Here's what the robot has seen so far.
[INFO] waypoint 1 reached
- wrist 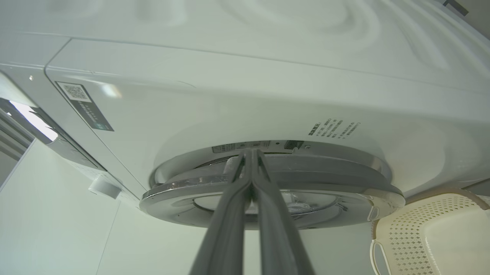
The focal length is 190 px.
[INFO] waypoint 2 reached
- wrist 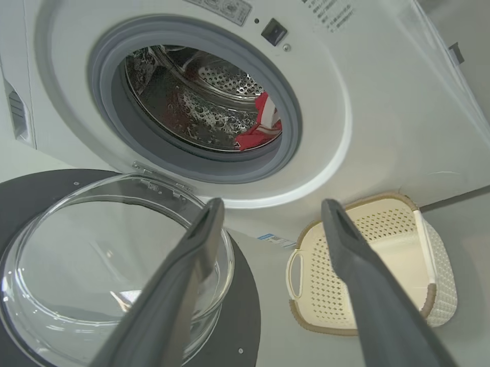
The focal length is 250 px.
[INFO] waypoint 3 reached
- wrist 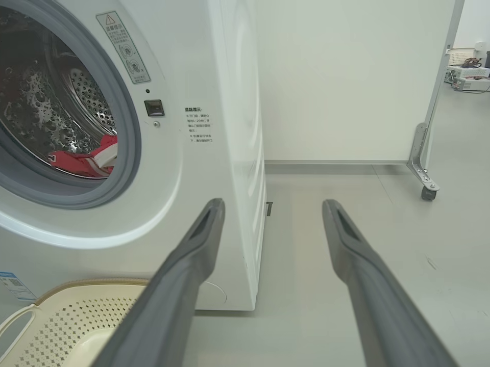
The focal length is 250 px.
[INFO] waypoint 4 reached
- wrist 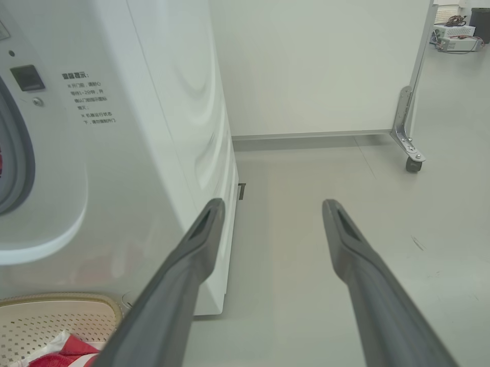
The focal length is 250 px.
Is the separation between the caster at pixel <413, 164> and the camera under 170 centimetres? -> Yes
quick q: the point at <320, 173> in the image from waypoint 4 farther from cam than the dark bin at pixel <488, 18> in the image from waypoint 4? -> No
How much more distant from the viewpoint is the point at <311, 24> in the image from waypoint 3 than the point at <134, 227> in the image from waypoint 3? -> 26.5 centimetres
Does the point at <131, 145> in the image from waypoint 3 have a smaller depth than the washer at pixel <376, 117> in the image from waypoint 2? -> No
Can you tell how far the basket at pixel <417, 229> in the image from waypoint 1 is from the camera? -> 41.0 centimetres
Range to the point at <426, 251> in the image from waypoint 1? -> 43.8 centimetres
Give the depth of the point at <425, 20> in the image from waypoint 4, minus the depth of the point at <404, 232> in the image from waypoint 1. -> 17.6 centimetres
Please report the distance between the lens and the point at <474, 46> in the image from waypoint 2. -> 52.1 centimetres
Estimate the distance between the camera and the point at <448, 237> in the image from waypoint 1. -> 39.0 centimetres
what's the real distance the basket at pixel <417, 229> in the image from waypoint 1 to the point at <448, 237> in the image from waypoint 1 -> 6.5 centimetres
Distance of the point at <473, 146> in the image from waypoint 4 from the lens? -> 81.8 centimetres
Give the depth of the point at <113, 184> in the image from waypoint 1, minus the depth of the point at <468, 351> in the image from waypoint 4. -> -5.3 centimetres
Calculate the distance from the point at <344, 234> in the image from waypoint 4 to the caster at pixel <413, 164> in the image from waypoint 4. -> 81.4 centimetres
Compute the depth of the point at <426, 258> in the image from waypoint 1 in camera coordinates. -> 43.5 centimetres
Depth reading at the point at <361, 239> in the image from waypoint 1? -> 64.0 centimetres
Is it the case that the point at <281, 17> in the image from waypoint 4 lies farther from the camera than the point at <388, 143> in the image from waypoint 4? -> No
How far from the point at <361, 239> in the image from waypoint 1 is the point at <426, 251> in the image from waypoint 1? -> 21.9 centimetres
